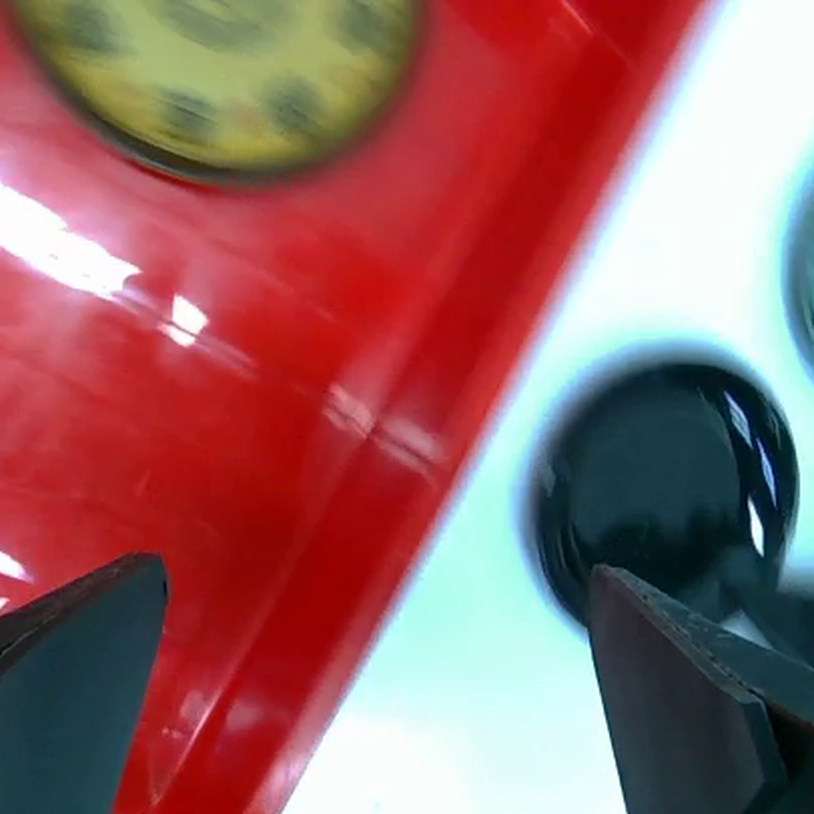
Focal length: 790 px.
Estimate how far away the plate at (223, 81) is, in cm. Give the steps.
Actual size ≈ 12.2 cm
Edges: (61, 88), (393, 88)
Size in the image = 393 − 61 = 332 px
Depth = focal length × actual size ÷ size in the image = 790 × 12.2 ÷ 332 = 29.0 cm
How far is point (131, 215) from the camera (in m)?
0.292
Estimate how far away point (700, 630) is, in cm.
10.6
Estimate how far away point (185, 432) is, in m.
0.314
